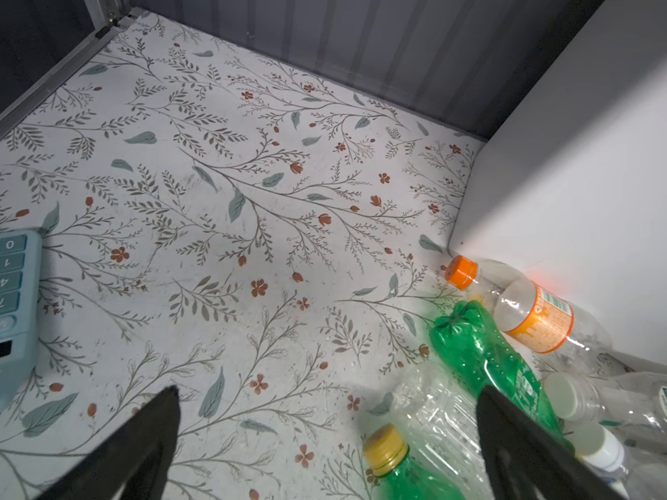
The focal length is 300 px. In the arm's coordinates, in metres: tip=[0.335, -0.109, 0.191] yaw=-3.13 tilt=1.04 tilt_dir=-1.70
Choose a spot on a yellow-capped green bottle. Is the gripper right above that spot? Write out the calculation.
Yellow-capped green bottle: pixel (408, 480)
Spot straight below the gripper: (272, 424)
Offset right in the image ≈ 0.093 m
Offset up in the image ≈ -0.033 m
Image right, in the arm's axes = (cos(yaw), sin(yaw)) = (cos(-3.13), sin(-3.13)) = (-1.000, -0.012)
Image up, in the arm's axes = (-sin(yaw), cos(yaw)) = (0.012, -1.000)
Move = offset right × image right + offset up × image up = 0.093 × (-1.000, -0.012) + (-0.033) × (0.012, -1.000) = (-0.093, 0.032) m
Goal = tip + move = (0.335, -0.109) + (-0.093, 0.032) = (0.242, -0.077) m
Distance to move = √((-0.093)² + 0.032²) = 0.098 m
Lined up (within 0.02 m)? 0.098 ≥ 0.02, so no
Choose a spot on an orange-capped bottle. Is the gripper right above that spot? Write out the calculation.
Orange-capped bottle: pixel (547, 323)
Spot straight below the gripper: (272, 424)
Offset right in the image ≈ 0.245 m
Offset up in the image ≈ 0.074 m
Image right, in the arm's axes = (cos(yaw), sin(yaw)) = (cos(-3.13), sin(-3.13)) = (-1.000, -0.012)
Image up, in the arm's axes = (-sin(yaw), cos(yaw)) = (0.012, -1.000)
Move = offset right × image right + offset up × image up = 0.245 × (-1.000, -0.012) + 0.074 × (0.012, -1.000) = (-0.244, -0.077) m
Goal = tip + move = (0.335, -0.109) + (-0.244, -0.077) = (0.091, -0.186) m
Distance to move = √((-0.244)² + (-0.077)²) = 0.256 m
Lined up (within 0.02 m)? 0.256 ≥ 0.02, so no
